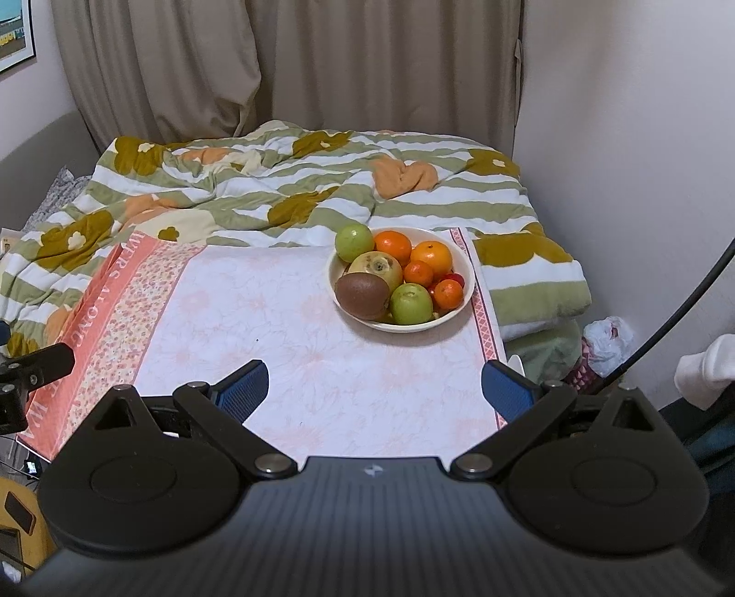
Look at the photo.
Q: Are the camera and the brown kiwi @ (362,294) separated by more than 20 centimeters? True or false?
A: True.
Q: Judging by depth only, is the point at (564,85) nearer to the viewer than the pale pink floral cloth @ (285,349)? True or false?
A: False.
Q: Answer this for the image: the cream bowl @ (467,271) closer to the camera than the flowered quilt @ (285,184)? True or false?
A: True.
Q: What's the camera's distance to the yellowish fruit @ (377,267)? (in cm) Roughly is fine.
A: Roughly 42 centimeters.
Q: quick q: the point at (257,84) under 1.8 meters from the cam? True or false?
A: True.
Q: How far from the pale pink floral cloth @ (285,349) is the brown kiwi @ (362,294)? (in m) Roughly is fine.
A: Roughly 0.12 meters.
